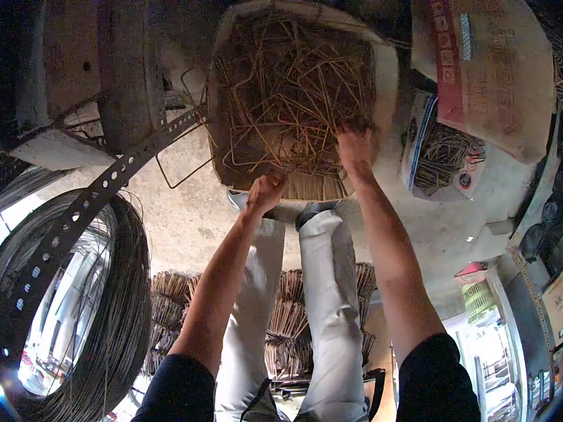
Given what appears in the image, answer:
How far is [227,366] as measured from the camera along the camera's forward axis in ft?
1.159

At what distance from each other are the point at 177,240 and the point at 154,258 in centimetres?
27.6

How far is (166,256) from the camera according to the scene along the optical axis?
3.335 ft

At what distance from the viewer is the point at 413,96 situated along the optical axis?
1.657 ft

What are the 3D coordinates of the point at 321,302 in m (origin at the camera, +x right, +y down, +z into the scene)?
(0.091, 0.208, 0.459)

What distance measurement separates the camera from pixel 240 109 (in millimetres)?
458

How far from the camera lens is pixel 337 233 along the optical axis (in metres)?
0.586

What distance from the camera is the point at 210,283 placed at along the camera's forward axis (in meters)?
0.281

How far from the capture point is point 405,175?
0.596m

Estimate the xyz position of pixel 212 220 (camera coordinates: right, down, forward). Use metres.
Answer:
(-0.278, 0.037, 0.840)

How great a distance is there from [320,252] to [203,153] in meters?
0.475

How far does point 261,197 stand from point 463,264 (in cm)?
140.5

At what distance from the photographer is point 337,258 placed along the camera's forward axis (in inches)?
20.36

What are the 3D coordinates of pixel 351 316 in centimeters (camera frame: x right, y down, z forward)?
(14.3, 21.6, 38.9)

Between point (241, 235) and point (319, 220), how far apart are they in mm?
354

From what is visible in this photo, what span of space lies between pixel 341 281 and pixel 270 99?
460 mm

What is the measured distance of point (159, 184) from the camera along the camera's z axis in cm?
73.2
